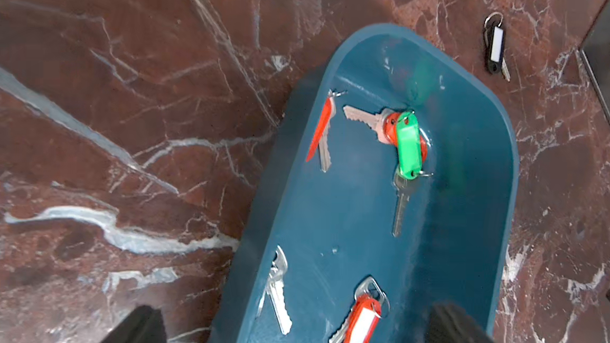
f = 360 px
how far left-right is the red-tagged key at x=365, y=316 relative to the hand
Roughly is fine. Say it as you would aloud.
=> Right by five centimetres.
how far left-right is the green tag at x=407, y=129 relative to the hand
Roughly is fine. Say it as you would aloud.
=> Right by nine centimetres.
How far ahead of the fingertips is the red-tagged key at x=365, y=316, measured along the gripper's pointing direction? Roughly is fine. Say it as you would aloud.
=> Ten centimetres.
